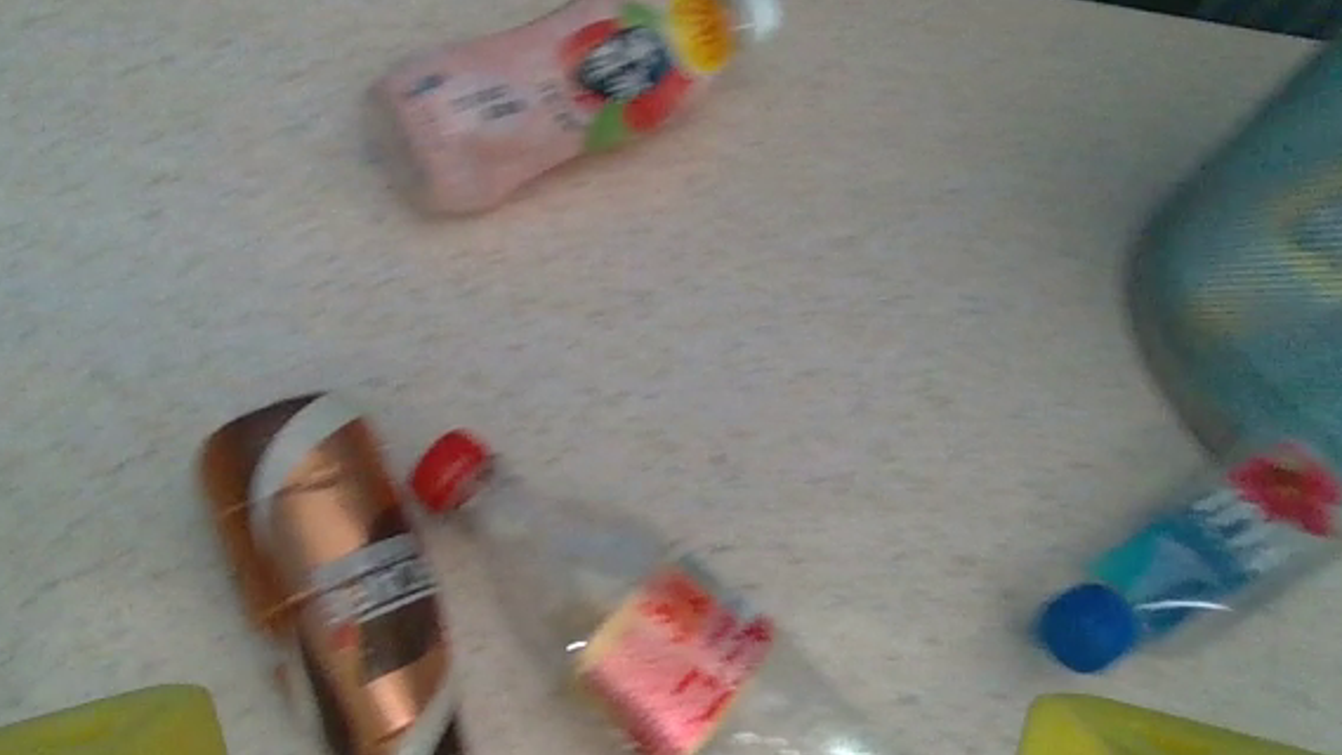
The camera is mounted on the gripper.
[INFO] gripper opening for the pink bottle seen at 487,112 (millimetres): 63
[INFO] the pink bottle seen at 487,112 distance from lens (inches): 14.8
